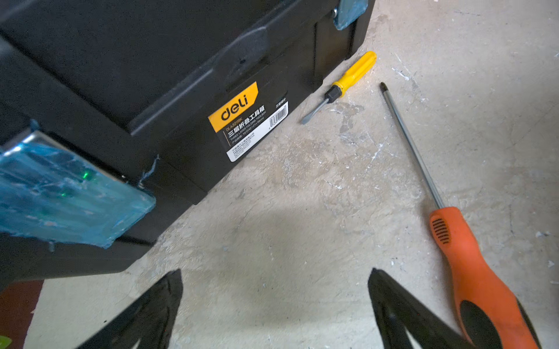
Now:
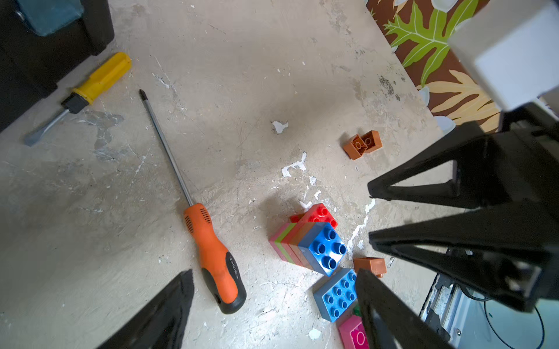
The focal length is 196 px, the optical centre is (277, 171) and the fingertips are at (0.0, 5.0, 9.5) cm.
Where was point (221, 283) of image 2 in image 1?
[512, 341]
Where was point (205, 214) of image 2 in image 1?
[467, 226]
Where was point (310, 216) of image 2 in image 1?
out of view
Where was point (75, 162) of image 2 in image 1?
[325, 142]
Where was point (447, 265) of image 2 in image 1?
out of view
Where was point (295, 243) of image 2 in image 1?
out of view
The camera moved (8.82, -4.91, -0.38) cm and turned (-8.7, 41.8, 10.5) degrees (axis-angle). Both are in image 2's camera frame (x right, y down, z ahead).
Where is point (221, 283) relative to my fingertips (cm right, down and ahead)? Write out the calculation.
Match in image 1: (512, 341)
Lens distortion: small
With the camera's turn undone = (512, 341) rotated by (8.7, -41.8, -10.5) degrees = (312, 230)
Parallax in x = 312 - 221 = 91 px
Pixels from centre = 312 - 277 = 35 px
Depth = (focal length · move right - pixels from centre · move ahead) / parallax = (196 · 8.82 - 35 · (-0.38)) / 91 = (1728.72 - (-13.3)) / 91 = 1742.02 / 91 = 19.1 cm
Right of the camera ≈ -5.4 cm
Down from the camera ≈ 10.3 cm
Offset = (right, down, depth) - fingertips = (-5.4, 10.3, 19.1) - (0.0, 5.0, 9.5) = (-5.4, 5.3, 9.6) cm
Between the fingers? no
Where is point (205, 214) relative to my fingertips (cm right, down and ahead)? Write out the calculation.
Match in image 1: (467, 226)
Lens distortion: small
With the camera's turn undone = (467, 226) rotated by (8.7, -41.8, -10.5) degrees = (286, 169)
Parallax in x = 286 - 205 = 81 px
Pixels from centre = 286 - 277 = 9 px
Depth = (focal length · move right - pixels from centre · move ahead) / parallax = (196 · 8.82 - 9 · (-0.38)) / 81 = (1728.72 - (-3.42)) / 81 = 1732.14 / 81 = 21.4 cm
Right of the camera ≈ -7.9 cm
Down from the camera ≈ 4.5 cm
Offset = (right, down, depth) - fingertips = (-7.9, 4.5, 21.4) - (0.0, 5.0, 9.5) = (-7.9, -0.5, 11.9) cm
Between the fingers? no
